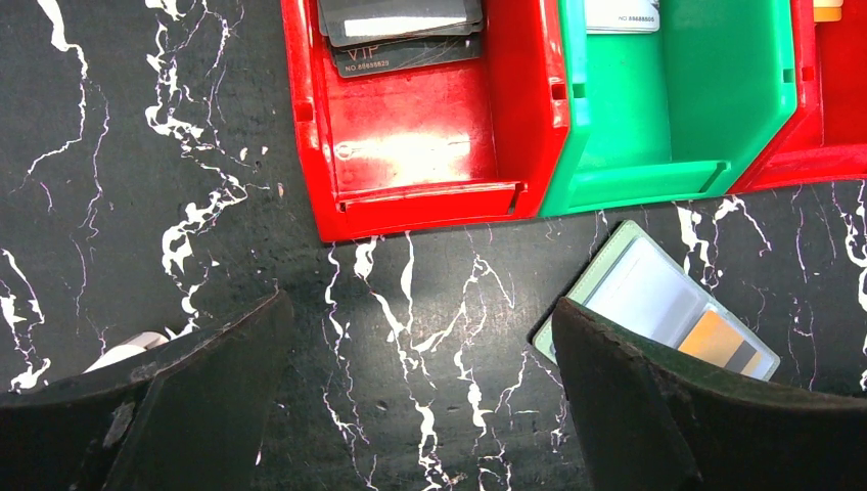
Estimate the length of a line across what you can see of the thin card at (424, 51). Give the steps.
True size ≈ 8.6 cm
Edge pixels: (335, 63), (481, 45)
Apparent size = √((481 − 335)² + (63 − 45)²) = 147 px
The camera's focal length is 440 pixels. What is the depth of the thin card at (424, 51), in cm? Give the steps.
Depth = focal length × true size ÷ apparent size = 440 × 8.6 ÷ 147 = 25.7 cm
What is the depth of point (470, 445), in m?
0.283
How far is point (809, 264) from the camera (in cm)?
31.5
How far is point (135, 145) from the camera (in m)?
0.243
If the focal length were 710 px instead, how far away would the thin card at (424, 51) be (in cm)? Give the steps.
Depth = focal length × true size ÷ apparent size = 710 × 8.6 ÷ 147 = 41.5 cm
